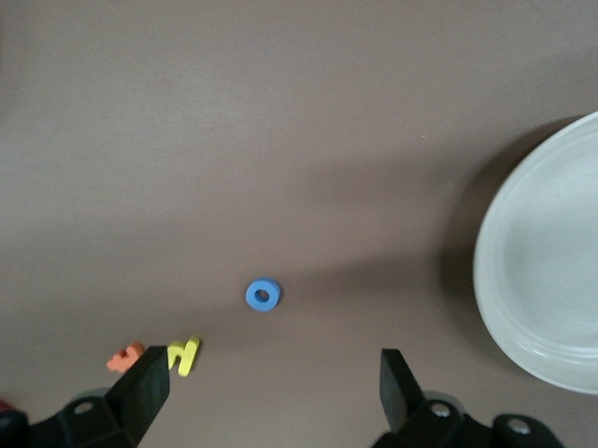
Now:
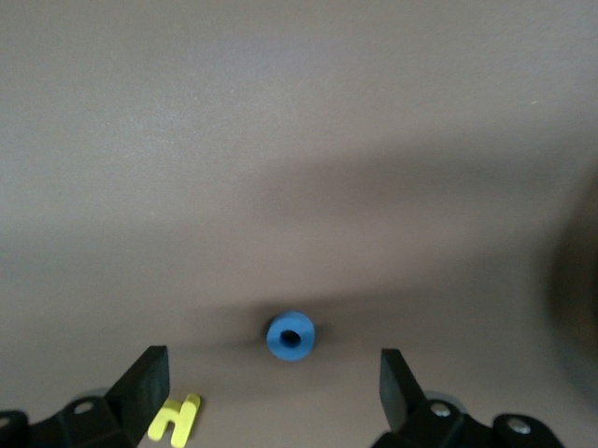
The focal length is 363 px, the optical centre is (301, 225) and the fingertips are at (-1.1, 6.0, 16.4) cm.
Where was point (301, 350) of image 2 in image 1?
[270, 303]
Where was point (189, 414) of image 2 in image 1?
[191, 351]
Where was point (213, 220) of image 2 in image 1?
[209, 213]
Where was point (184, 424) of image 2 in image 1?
[188, 358]
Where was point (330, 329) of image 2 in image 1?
[291, 288]
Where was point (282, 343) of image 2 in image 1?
[256, 299]
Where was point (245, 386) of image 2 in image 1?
[230, 330]
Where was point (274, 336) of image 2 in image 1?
[250, 293]
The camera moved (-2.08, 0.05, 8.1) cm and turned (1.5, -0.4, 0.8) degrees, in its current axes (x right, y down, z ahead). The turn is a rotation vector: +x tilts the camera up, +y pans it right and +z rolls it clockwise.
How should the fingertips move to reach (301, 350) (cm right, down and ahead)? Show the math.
In image 1: (270, 303)
Lens distortion: small
Without the rotation = (270, 303) rotated by (-1.5, 0.4, -0.8) degrees = (274, 313)
Disparity in y = 313 - 350 = -37 px
Pixels from centre = 313 - 225 = 88 px
Depth = (focal length * move down - pixels from centre * move ahead) / disparity = (363 * 0.05 - 88 * 8.1) / (-37) = (18.15 - 712.8) / (-37) = -694.65 / (-37) = 18.8 cm
Right of the camera = (x - centre x) * depth / focal length = (301 - 301) * 18.8 / 363 = 0.0 cm
Down from the camera = (y - centre y) * depth / focal length = (350 - 225) * 18.8 / 363 = 6.5 cm
From the fingertips = (right, down, depth) - fingertips = (0.0, 6.5, 18.8) - (-1.1, 6.0, 16.4) = (1.1, 0.5, 2.4) cm
Between the fingers? no
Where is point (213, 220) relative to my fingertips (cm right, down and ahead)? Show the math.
In image 1: (209, 213)
Lens distortion: small
Without the rotation = (209, 213) rotated by (-1.5, 0.4, -0.8) degrees = (212, 224)
Disparity in y = 224 - 220 = 4 px, too small to triangulate
Estimated depth ~ 18.6 cm
Right of the camera = (x - centre x) * depth / focal length = (213 - 301) * 18.6 / 363 = -4.5 cm
Down from the camera = (y - centre y) * depth / focal length = (220 - 225) * 18.6 / 363 = -0.3 cm
From the fingertips = (right, down, depth) - fingertips = (-4.5, -0.3, 18.6) - (-1.1, 6.0, 16.4) = (-3.4, -6.3, 2.2) cm
Between the fingers? no
